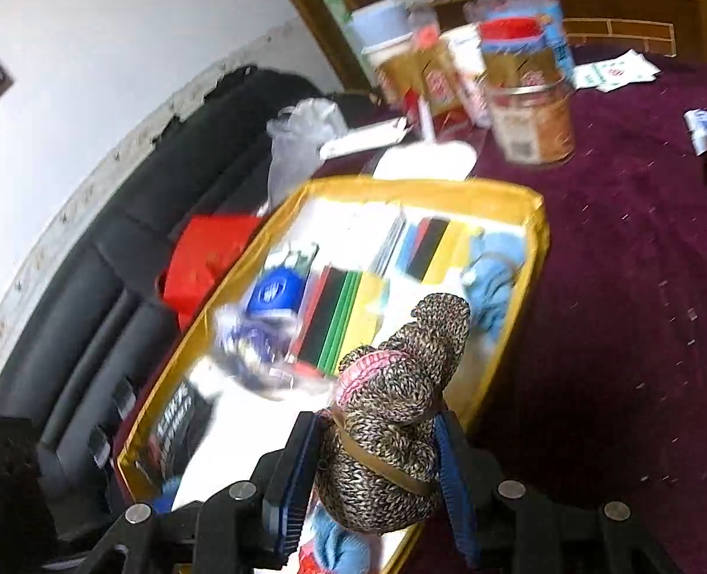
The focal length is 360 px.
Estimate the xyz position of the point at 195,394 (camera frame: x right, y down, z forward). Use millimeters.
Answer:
(-113, 73, 230)

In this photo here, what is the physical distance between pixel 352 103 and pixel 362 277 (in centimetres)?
114.5

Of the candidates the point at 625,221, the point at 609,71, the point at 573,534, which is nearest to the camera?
the point at 573,534

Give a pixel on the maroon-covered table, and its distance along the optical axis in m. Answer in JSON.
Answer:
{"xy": [643, 343], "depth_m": 0.155}

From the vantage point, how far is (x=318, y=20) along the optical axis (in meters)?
1.268

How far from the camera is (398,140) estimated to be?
1.308ft

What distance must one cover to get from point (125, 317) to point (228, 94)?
867mm

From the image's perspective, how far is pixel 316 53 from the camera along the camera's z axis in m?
1.522

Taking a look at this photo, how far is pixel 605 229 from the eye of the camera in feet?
0.705

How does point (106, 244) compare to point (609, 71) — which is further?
point (106, 244)

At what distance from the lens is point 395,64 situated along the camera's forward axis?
32.8cm

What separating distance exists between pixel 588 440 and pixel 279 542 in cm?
16.1

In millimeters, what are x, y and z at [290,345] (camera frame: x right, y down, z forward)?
(-40, 37, 226)

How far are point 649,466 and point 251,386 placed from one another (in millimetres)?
246

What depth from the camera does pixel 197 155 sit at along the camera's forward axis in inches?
43.09

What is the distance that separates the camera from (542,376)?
17.9 centimetres

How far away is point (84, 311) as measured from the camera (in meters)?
0.868

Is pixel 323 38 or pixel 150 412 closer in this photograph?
pixel 150 412
